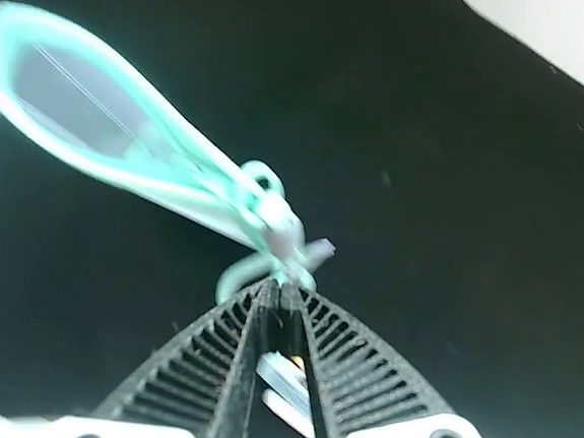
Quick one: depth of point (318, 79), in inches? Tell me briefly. Its depth is about 18.3 inches.
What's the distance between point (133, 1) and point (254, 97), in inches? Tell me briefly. Roughly 7.4 inches.
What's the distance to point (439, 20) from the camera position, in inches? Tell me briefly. It's roughly 19.3 inches from the lens.
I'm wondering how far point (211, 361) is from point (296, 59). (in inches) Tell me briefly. I get 16.7 inches.
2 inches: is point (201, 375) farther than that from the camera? Yes
